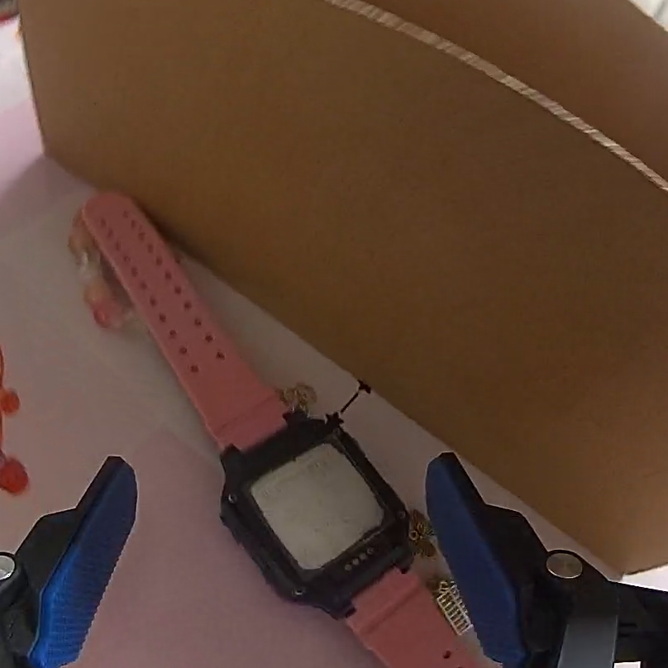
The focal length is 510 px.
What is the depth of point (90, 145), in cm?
18.8
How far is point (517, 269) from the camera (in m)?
0.10
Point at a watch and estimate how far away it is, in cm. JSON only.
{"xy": [324, 527], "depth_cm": 12.9}
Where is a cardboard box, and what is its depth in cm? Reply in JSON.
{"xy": [508, 199], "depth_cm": 9.6}
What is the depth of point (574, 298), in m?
0.10
